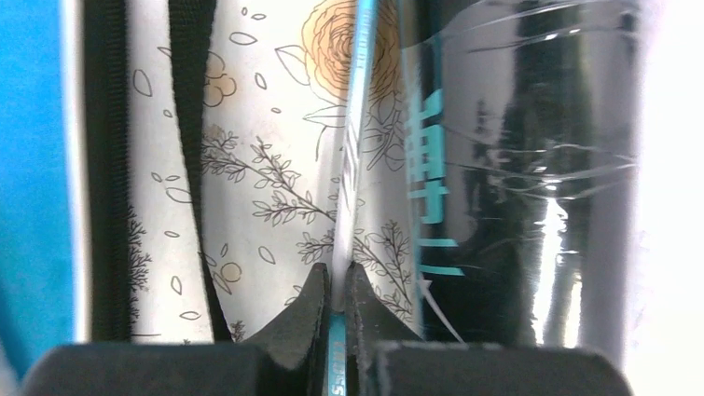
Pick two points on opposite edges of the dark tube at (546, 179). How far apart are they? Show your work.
True size ≈ 5.7 cm
Opposite edges: (408, 179), (633, 179)
Apparent size = 633 − 408 = 225 px
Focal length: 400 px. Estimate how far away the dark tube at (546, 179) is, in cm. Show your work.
Distance = focal length × true size ÷ apparent size = 400 × 5.7 ÷ 225 = 10.1 cm
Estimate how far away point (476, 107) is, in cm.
9.6
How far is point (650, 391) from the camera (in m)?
0.192
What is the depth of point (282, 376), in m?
0.043
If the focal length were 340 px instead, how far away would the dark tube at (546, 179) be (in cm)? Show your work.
Distance = focal length × true size ÷ apparent size = 340 × 5.7 ÷ 225 = 8.6 cm
